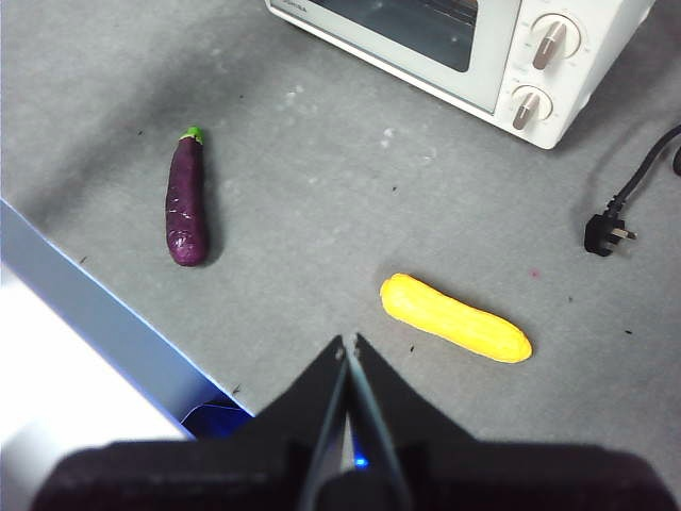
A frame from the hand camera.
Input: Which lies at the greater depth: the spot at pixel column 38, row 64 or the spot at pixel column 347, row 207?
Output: the spot at pixel column 38, row 64
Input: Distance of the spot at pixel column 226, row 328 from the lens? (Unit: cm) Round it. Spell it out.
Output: forty-five centimetres
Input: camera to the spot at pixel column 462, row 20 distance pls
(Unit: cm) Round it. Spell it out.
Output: forty centimetres
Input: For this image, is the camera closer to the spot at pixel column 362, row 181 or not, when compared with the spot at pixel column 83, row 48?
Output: yes
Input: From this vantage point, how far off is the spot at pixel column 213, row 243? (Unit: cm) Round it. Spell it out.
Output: forty-nine centimetres
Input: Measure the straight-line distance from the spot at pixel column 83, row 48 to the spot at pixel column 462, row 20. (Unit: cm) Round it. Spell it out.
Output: forty-eight centimetres
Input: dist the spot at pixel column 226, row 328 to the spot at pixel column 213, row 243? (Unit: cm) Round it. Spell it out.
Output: nine centimetres
